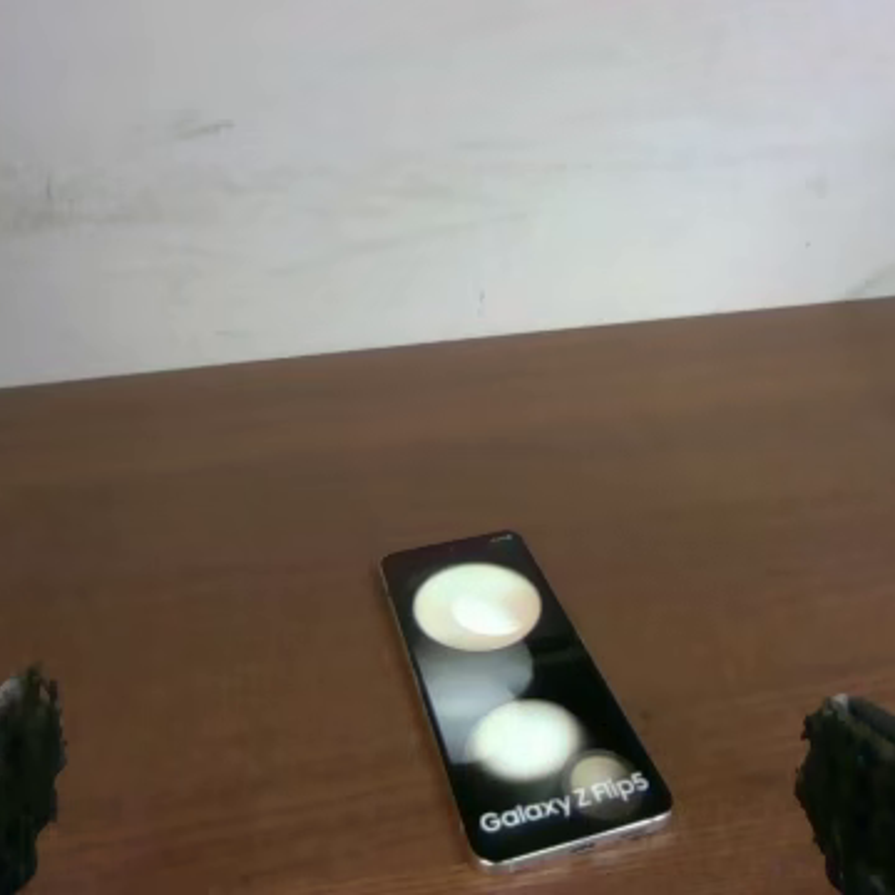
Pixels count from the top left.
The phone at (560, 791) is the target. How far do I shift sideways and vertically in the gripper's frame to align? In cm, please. 3.9 cm to the right, 15.3 cm down
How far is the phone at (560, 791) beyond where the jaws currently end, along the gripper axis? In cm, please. roughly 12.4 cm
